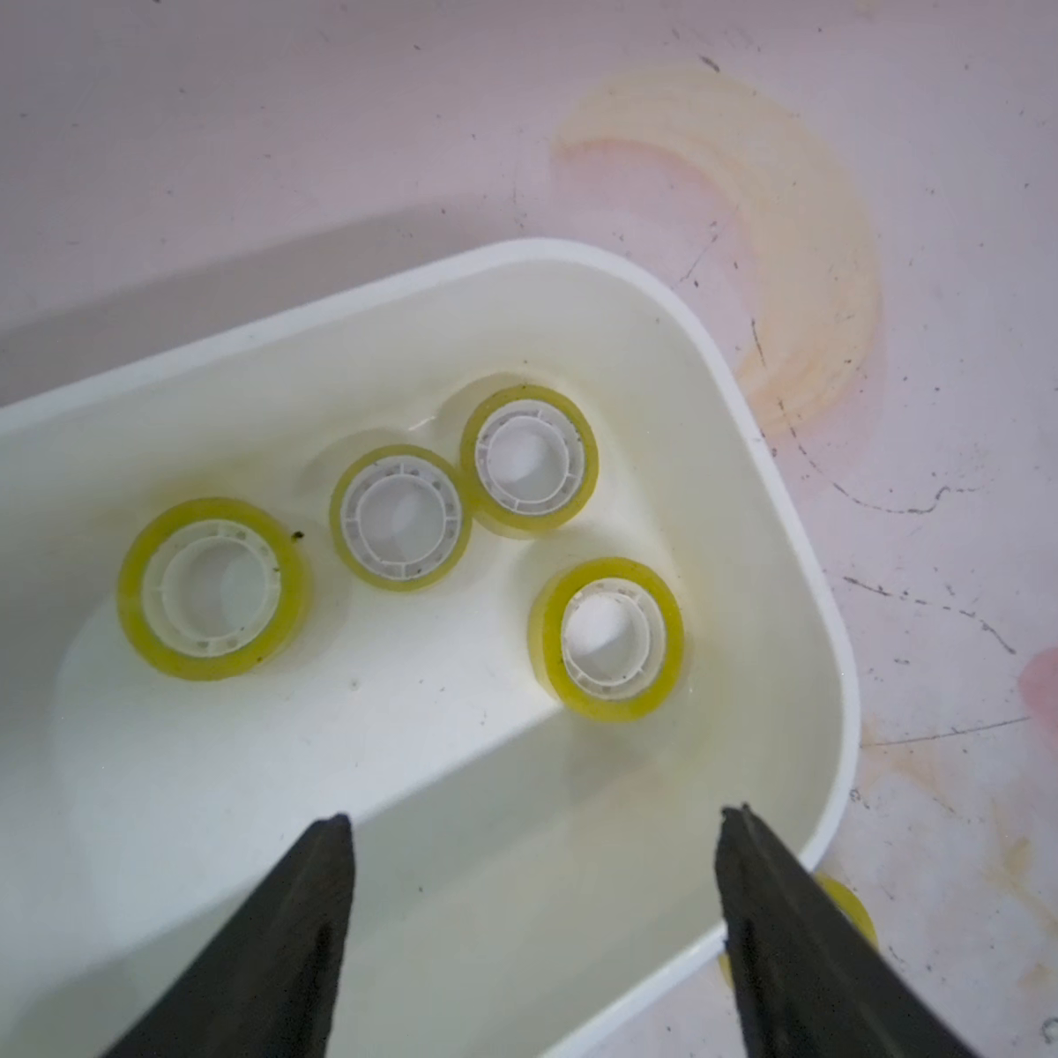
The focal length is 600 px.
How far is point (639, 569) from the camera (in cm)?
19.4
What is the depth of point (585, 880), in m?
0.19
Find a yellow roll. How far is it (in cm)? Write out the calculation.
Position in the image: (212, 585)
Endpoints: (163, 512), (256, 664)
Apparent span = sqrt((256 - 163)**2 + (664 - 512)**2) = 178 px
True span ~ 4.9 cm
Distance = focal length * true span / apparent span = 600 * 4.9 / 178 = 16.5 cm
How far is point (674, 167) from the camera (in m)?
0.24
